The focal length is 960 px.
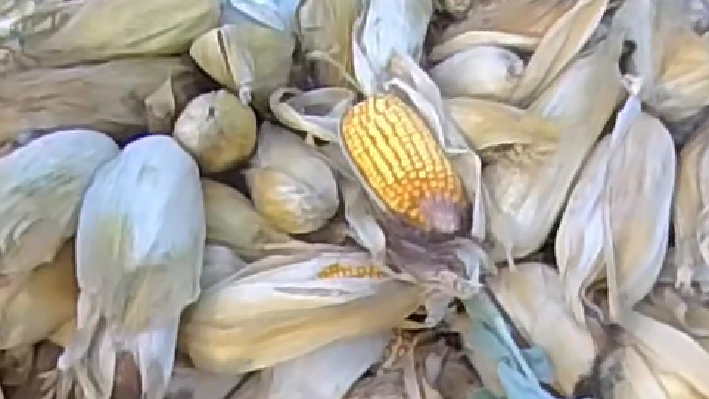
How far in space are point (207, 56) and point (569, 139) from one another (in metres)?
0.280

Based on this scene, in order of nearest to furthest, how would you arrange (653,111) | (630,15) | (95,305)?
(95,305) < (653,111) < (630,15)

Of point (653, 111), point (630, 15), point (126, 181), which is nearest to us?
point (126, 181)

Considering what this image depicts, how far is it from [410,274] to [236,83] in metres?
0.223

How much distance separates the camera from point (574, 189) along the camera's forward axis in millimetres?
661

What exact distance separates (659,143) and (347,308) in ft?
0.829

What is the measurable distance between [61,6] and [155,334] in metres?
0.328

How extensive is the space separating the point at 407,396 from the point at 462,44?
293mm

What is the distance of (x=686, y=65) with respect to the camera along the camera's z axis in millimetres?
694

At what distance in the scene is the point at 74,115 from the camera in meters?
0.682

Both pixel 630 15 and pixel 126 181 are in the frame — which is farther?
pixel 630 15

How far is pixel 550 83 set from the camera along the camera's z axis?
70.4cm

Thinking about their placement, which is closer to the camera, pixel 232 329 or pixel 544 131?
pixel 232 329

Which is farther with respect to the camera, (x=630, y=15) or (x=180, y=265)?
(x=630, y=15)

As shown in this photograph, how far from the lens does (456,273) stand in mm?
595

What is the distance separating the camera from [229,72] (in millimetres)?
726

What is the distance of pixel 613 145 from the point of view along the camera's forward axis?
0.655 m

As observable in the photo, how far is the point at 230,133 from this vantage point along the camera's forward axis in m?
0.691

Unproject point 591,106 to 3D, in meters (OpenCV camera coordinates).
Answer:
(0.170, -0.066, 0.676)

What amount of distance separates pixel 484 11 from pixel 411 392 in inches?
12.40

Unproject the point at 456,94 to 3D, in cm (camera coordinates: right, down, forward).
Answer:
(7.8, -8.0, 72.8)

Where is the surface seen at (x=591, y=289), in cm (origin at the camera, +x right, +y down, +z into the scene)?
(14.8, 5.6, 58.9)

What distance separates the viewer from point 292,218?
641mm
